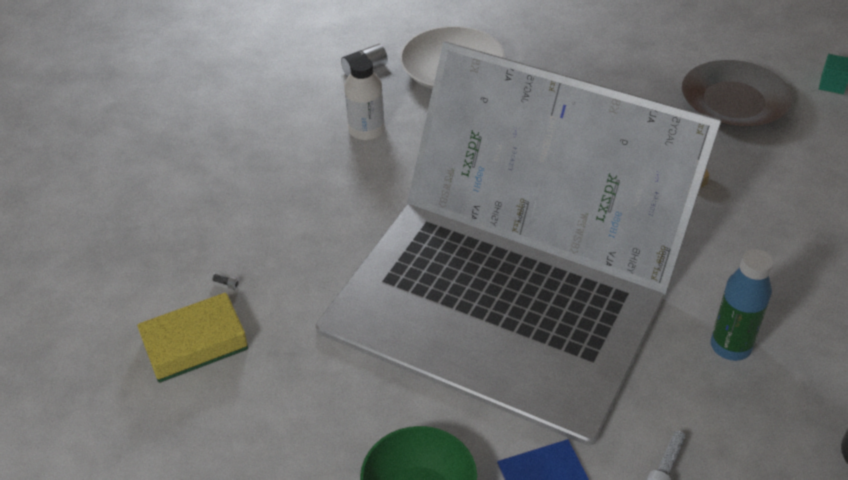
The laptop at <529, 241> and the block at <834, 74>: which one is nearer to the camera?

The laptop

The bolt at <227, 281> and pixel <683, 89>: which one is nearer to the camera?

The bolt at <227, 281>

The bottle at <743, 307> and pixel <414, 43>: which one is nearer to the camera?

The bottle at <743, 307>

